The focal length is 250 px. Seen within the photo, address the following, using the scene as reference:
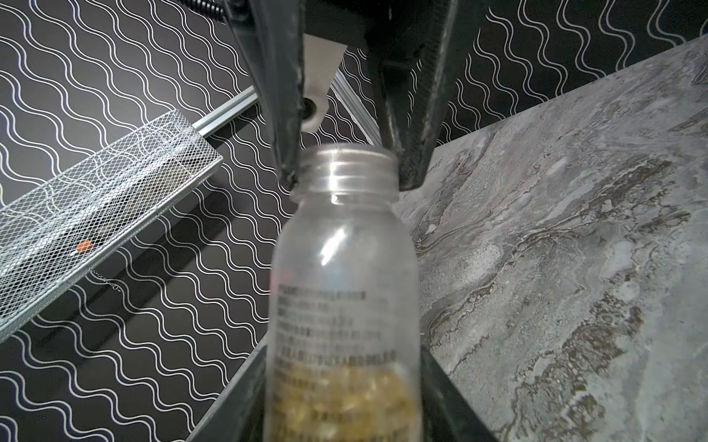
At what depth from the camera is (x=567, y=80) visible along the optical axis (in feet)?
1.50

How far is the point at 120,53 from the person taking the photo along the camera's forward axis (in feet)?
1.69

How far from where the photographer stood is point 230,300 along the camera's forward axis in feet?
1.80

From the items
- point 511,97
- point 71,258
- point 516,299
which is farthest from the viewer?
point 511,97

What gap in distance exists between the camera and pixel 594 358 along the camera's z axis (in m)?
0.17

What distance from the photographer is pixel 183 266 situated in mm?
518

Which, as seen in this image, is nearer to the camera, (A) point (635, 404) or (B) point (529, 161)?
(A) point (635, 404)

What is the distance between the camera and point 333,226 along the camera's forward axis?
70 mm

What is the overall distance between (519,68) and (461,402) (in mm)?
603

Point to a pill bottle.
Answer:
[345,268]

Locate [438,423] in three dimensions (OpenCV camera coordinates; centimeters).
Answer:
(2.5, 5.7, 6.9)

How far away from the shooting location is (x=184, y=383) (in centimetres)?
48.5

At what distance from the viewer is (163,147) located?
0.43m

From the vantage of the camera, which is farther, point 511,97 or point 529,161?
point 511,97

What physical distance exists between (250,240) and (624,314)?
0.60m

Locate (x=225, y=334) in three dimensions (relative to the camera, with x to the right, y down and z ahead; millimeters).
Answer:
(-265, 257, 533)

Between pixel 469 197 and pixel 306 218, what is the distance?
1.263 ft

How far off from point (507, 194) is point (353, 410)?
36.4cm
